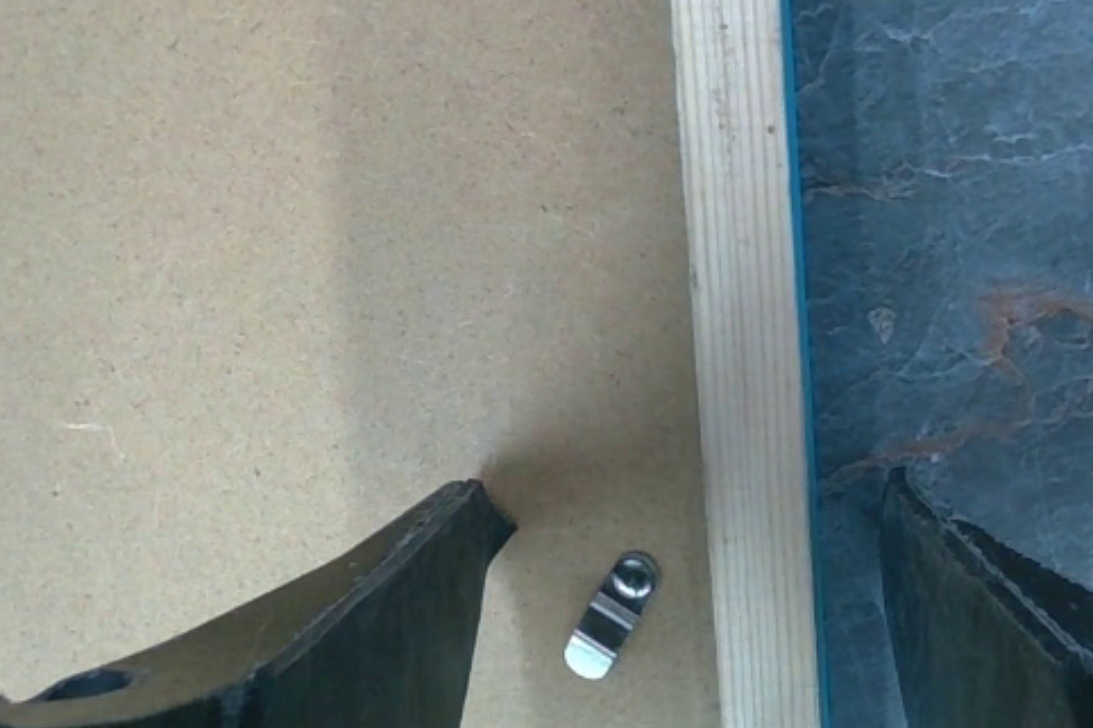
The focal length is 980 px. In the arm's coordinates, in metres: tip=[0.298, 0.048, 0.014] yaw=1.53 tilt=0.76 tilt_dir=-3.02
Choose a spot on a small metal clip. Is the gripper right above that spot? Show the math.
Small metal clip: pixel (606, 624)
Where the gripper would land: (681, 497)
Error right in the picture ≈ -0.011 m
Error up in the picture ≈ -0.019 m
Picture right, in the arm's axes = (cos(yaw), sin(yaw)) = (cos(1.53), sin(1.53)) = (0.041, 0.999)
Picture up, in the arm's axes = (-sin(yaw), cos(yaw)) = (-0.999, 0.041)
Move = error right · picture right + error up · picture up = -0.011 · (0.041, 0.999) + (-0.019) · (-0.999, 0.041) = (0.019, -0.012) m
Goal = tip + move = (0.298, 0.048) + (0.019, -0.012) = (0.317, 0.036) m
Distance to move = √(0.019² + (-0.012)²) = 0.022 m
Lined up (within 0.02 m)? 0.022 ≥ 0.02, so no
